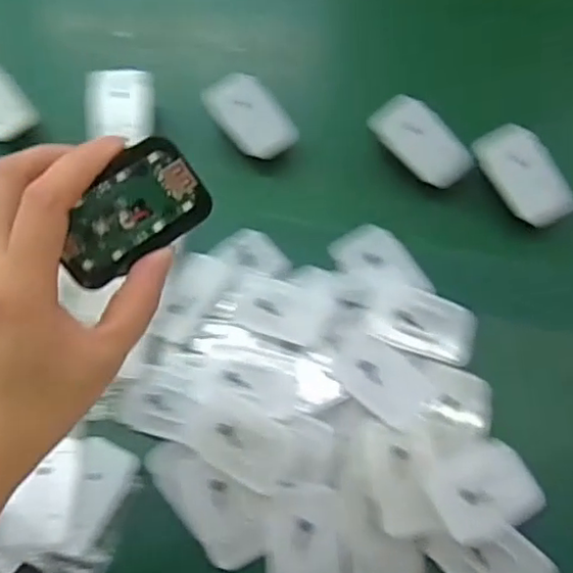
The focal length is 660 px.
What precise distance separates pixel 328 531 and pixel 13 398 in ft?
0.756

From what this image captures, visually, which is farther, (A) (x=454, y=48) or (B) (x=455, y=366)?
(A) (x=454, y=48)

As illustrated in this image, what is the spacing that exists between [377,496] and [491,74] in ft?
1.895

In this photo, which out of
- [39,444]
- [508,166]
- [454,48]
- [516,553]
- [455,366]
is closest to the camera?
[39,444]

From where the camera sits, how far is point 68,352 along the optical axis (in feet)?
0.850

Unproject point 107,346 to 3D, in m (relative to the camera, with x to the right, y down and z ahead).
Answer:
(-0.073, 0.025, 0.270)

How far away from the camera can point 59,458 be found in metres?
0.433

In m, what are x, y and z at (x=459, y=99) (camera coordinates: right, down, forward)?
(0.213, -0.231, 0.813)

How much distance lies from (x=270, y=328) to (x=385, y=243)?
0.111m

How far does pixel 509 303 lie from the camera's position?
19.55 inches

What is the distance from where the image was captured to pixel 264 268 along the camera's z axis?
19.25 inches

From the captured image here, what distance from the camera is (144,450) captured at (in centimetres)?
43.7

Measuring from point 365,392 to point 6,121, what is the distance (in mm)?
380

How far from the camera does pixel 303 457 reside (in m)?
0.425

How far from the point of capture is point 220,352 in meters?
0.455

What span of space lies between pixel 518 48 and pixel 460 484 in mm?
571

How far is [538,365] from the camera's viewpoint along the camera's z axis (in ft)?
1.587

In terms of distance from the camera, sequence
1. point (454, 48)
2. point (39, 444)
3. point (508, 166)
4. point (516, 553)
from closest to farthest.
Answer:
1. point (39, 444)
2. point (516, 553)
3. point (508, 166)
4. point (454, 48)

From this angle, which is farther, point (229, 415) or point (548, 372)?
point (548, 372)

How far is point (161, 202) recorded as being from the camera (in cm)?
28.3

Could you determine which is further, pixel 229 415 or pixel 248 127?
pixel 248 127

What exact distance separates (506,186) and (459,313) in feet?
0.339

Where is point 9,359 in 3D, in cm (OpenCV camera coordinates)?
(-10.4, 2.7, 24.7)
